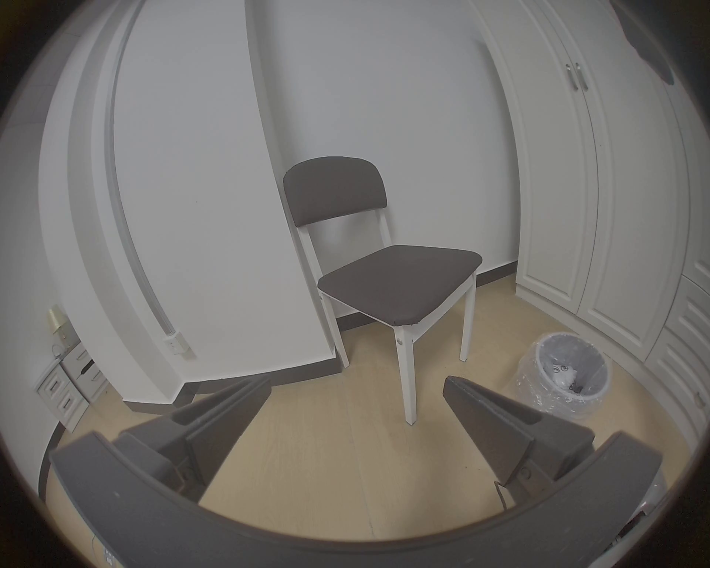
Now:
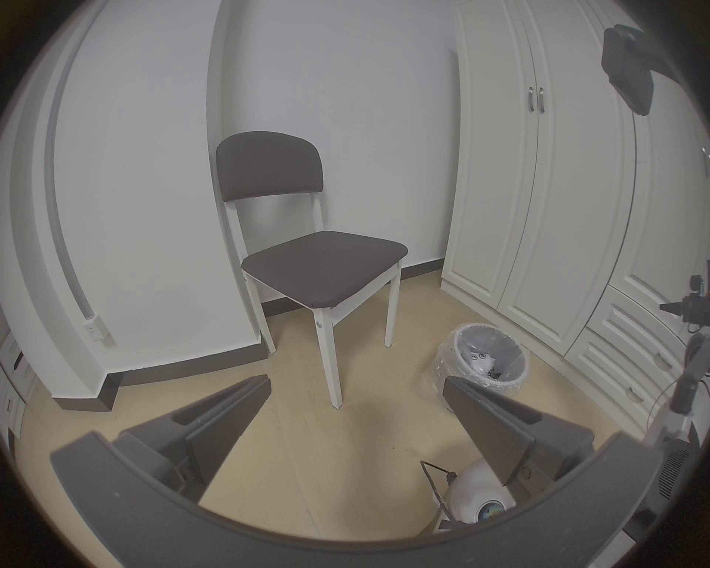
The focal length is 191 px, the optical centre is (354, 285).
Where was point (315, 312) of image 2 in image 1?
[396, 329]
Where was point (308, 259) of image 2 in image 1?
[383, 276]
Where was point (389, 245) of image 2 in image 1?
[463, 255]
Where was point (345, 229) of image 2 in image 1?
[412, 241]
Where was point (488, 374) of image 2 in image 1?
[570, 388]
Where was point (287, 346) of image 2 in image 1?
[360, 360]
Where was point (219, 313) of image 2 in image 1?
[296, 329]
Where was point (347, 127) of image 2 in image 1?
[399, 140]
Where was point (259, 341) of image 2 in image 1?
[333, 355]
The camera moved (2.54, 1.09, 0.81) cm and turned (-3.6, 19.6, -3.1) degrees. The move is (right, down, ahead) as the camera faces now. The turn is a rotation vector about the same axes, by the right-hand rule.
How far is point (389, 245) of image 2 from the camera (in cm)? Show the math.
In image 1: (463, 255)
Lens distortion: too large to triangulate
Depth ~ 56.8 cm
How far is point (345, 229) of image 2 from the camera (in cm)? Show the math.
In image 1: (412, 241)
Lens distortion: small
With the camera's turn undone = (412, 241) rotated by (3.6, -19.6, 3.1) degrees = (348, 232)
Parallax in x = 348 - 345 = 3 px, too small to triangulate
Depth ~ 93.9 cm
